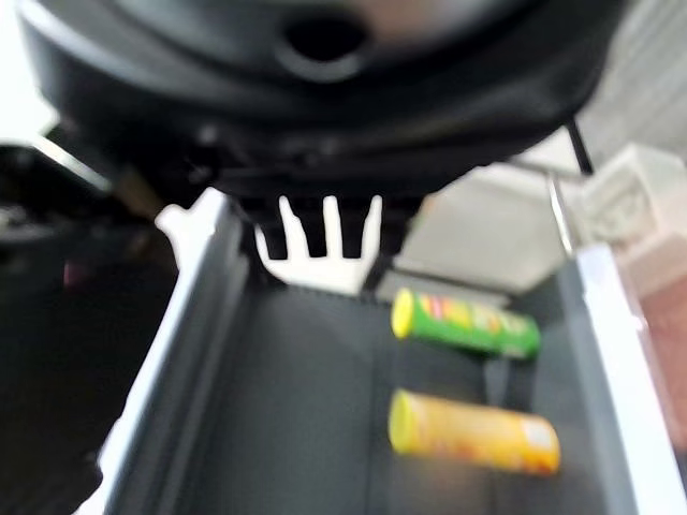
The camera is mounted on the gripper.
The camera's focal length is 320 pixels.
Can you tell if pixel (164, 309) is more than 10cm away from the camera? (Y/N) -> N
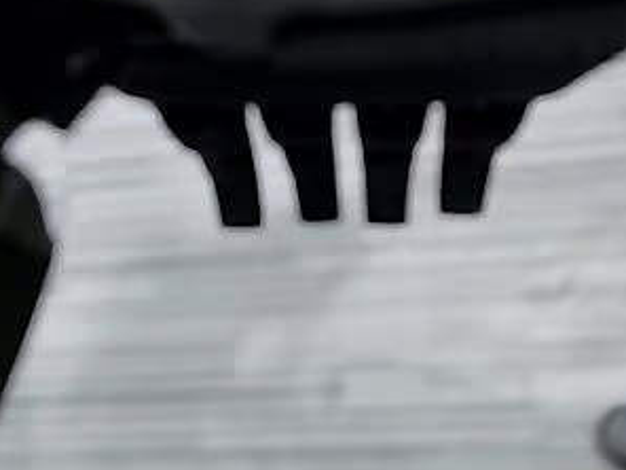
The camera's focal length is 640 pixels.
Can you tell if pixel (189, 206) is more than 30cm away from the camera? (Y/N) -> Y
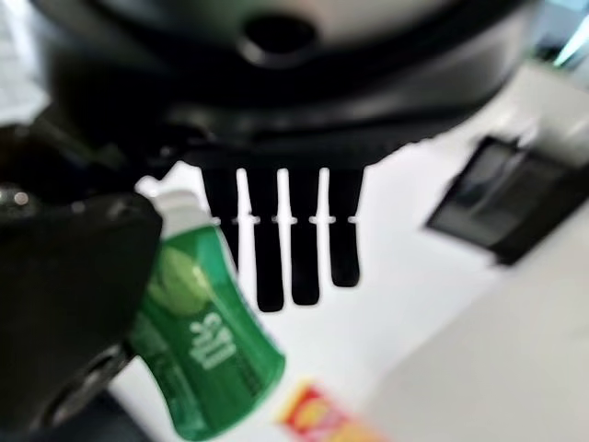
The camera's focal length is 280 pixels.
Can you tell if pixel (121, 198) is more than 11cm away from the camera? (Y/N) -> N
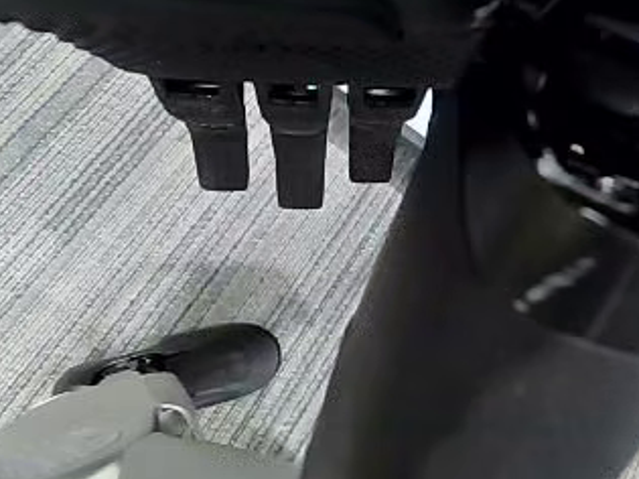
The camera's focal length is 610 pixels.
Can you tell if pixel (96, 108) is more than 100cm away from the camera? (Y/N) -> N
